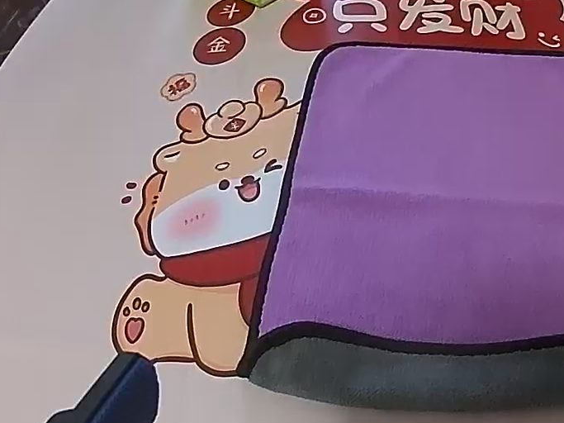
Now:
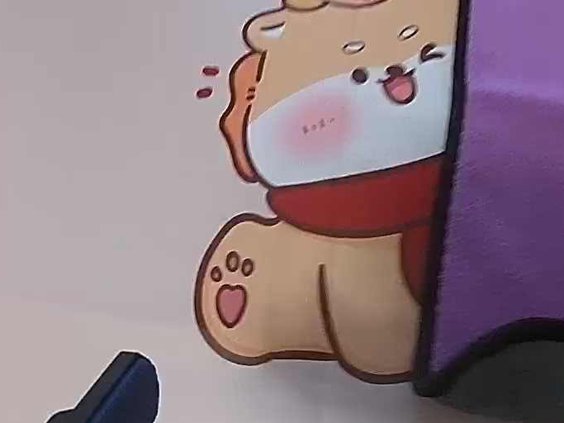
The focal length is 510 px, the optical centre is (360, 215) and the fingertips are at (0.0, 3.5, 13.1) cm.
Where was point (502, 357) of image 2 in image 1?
[284, 349]
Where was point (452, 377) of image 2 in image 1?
[252, 364]
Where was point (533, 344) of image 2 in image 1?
[305, 340]
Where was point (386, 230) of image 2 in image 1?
[231, 280]
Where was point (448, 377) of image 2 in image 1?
[250, 364]
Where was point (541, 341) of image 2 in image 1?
[311, 338]
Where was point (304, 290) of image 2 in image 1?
[178, 319]
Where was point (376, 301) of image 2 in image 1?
[222, 325]
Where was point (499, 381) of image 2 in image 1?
[287, 367]
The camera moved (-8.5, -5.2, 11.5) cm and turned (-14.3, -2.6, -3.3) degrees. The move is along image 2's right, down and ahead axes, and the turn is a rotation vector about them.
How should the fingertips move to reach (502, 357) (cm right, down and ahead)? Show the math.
Match in image 1: (284, 349)
Lens distortion: small
Corrected for the turn = (284, 349) rotated by (14.3, 2.6, 3.3) degrees = (306, 215)
Shift in x = 306 - 502 = -196 px
Pixels from centre = 306 - 360 = -54 px
Depth = (focal length × move right - pixels from centre × move ahead) / shift = (510 × (-8.5) - (-54) × 11.5) / (-196) = (-4335 - (-621)) / (-196) = -3714 / (-196) = 18.9 cm
Right of the camera ≈ 5.6 cm
Down from the camera ≈ 5.6 cm
From the fingertips = (right, down, depth) - fingertips = (5.6, 5.6, 18.9) - (0.0, 3.5, 13.1) = (5.6, 2.1, 5.8) cm
Between the fingers? no
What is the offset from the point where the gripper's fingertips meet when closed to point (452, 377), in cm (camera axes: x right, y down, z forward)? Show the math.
Match in image 1: (252, 364)
Lens distortion: small
Corrected for the turn = (252, 364) rotated by (14.3, 2.6, 3.3) degrees = (275, 227)
Shift in x = 275 - 452 = -177 px
Pixels from centre = 275 - 360 = -85 px
Depth = (focal length × move right - pixels from centre × move ahead) / shift = (510 × (-8.5) - (-85) × 11.5) / (-177) = (-4335 - (-977.5)) / (-177) = -3357.5 / (-177) = 19.0 cm
Right of the camera ≈ 3.6 cm
Down from the camera ≈ 6.4 cm
From the fingertips = (right, down, depth) - fingertips = (3.6, 6.4, 19.0) - (0.0, 3.5, 13.1) = (3.6, 2.9, 5.9) cm
Between the fingers? no
